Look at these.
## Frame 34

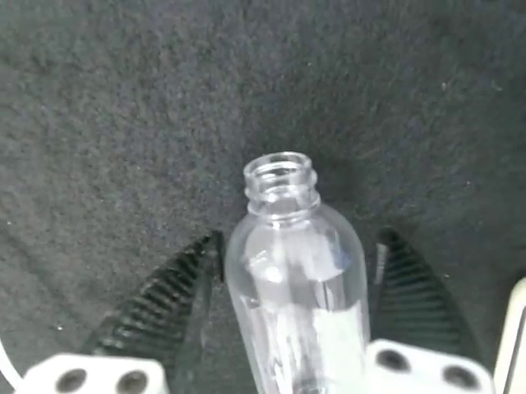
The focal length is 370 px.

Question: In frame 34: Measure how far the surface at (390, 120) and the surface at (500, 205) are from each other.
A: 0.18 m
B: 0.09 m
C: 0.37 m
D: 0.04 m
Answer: D

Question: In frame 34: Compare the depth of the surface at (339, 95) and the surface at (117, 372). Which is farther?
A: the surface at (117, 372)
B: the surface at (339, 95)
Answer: B

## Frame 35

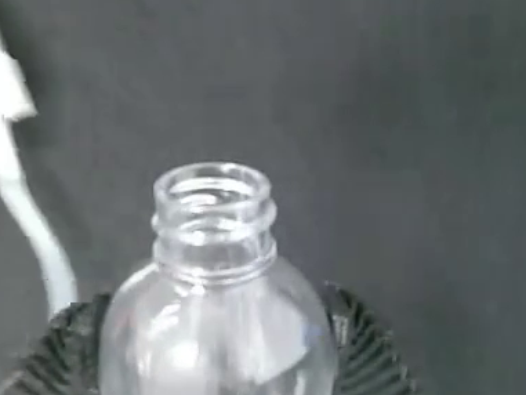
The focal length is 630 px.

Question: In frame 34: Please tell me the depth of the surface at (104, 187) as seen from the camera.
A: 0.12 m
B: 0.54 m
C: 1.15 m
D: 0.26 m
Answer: A

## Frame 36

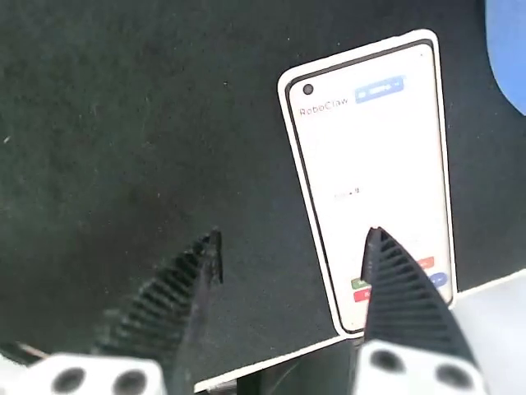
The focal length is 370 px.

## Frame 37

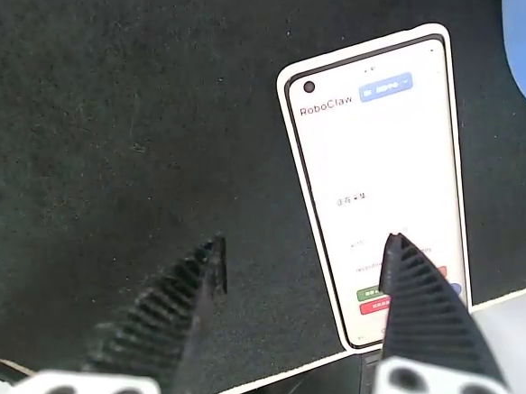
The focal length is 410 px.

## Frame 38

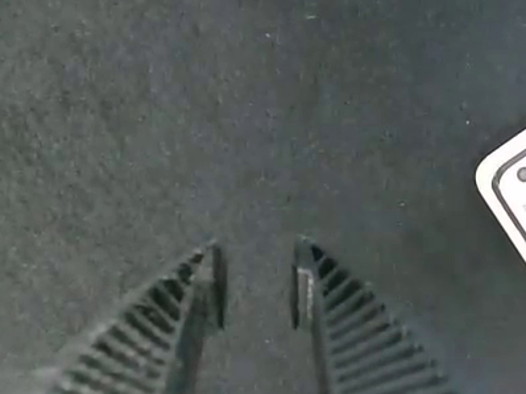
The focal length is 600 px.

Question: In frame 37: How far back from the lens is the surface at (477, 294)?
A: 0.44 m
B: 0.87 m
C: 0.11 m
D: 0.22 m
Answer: D

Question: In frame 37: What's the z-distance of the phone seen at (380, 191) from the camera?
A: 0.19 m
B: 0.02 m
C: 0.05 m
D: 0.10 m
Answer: A

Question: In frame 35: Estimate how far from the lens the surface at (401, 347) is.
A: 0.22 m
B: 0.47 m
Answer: A

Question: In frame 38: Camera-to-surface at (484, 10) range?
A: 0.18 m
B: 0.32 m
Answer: A

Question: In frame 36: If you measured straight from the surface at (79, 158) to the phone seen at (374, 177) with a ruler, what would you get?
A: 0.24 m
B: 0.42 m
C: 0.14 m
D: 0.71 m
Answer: C

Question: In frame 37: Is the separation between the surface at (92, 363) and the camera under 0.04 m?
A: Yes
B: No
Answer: B

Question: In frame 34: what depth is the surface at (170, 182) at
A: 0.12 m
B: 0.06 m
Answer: A

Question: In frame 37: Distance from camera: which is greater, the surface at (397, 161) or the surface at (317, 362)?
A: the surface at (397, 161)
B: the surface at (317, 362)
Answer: B

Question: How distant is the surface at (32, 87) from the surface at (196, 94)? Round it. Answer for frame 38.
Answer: 0.05 m

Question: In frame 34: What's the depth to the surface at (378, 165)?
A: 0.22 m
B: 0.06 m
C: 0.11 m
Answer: C

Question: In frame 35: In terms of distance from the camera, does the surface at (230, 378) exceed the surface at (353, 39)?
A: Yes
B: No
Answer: B

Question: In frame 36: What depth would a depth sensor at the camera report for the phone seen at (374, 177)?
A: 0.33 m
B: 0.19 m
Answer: B

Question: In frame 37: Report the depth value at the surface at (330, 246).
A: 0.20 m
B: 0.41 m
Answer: A

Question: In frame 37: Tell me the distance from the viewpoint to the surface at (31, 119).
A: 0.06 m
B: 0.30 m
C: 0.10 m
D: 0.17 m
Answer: D

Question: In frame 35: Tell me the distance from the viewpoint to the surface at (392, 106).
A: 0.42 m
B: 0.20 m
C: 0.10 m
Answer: B

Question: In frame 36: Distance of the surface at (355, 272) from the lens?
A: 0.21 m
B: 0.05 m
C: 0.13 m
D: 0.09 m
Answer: A

